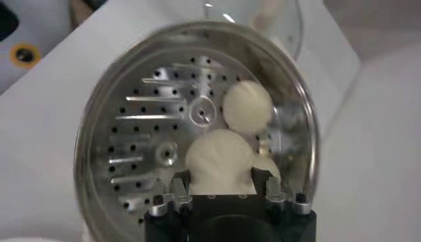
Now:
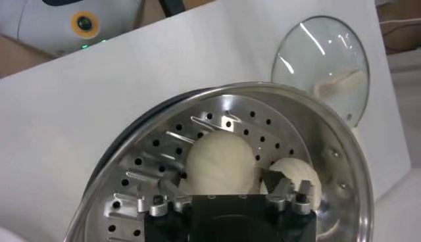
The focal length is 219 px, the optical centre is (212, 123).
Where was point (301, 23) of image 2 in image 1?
out of view
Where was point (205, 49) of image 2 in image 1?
[140, 27]
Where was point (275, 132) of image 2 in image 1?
[218, 68]
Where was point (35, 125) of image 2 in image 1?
[23, 148]
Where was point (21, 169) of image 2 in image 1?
[30, 188]
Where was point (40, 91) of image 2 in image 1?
[12, 118]
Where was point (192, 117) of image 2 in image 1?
[143, 79]
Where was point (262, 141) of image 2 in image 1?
[209, 79]
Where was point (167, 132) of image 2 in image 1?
[128, 98]
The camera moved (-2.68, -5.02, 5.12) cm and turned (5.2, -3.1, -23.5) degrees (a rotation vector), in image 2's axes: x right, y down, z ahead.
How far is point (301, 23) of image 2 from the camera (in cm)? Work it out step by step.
In image 1: out of view, so can't triangulate
Depth by eye ≈ 45.6 cm
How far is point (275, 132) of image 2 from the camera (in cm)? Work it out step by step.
In image 1: (218, 68)
Lens distortion: small
Without the rotation = (218, 68) rotated by (-5.2, 3.1, 23.5) degrees = (247, 97)
Parallax in y = 97 − 132 = -35 px
Pixels from centre = 97 − 123 = -26 px
Depth = (focal length × move down − pixels from centre × move ahead) ÷ parallax = (219 × (-5.02) − (-26) × 5.12) ÷ (-35) = (-1099.38 − (-133.12)) ÷ (-35) = -966.26 ÷ (-35) = 27.6 cm
